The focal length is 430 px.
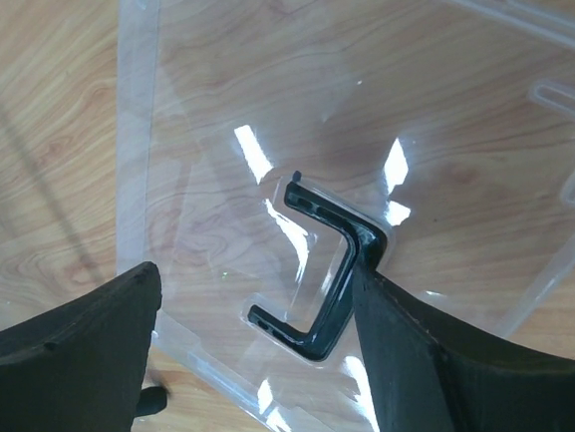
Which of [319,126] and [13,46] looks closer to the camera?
[319,126]

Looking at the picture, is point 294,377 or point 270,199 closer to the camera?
point 270,199

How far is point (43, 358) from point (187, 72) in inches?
5.30

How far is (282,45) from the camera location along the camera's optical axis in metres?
0.15

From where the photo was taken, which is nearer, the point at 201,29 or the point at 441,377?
the point at 441,377

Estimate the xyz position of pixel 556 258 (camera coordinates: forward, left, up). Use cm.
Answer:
(13.9, -8.7, -1.4)

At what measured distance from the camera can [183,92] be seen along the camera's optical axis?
183 millimetres

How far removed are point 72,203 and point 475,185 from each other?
0.24 meters

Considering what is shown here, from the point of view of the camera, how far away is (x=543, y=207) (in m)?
0.13

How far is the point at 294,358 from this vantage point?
0.23 metres

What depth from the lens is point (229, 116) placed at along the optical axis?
177 millimetres

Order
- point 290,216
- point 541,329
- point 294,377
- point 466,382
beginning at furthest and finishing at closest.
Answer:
1. point 294,377
2. point 290,216
3. point 541,329
4. point 466,382

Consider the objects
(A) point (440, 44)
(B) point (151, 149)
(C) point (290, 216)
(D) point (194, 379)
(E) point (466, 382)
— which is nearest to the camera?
(E) point (466, 382)

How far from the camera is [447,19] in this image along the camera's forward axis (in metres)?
0.12

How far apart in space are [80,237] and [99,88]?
0.12 meters

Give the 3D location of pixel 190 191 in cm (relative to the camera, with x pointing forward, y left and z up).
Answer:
(20.9, 4.8, 1.2)

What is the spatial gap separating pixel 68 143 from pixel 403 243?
0.636 ft

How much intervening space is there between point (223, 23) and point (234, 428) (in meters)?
0.26

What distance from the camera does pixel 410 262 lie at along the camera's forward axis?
0.546ft

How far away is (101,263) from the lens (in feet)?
0.93

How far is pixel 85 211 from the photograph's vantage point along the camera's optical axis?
26.4cm

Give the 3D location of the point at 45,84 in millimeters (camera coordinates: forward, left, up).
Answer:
(227, 132, 71)

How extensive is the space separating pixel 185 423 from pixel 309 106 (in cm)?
28.1
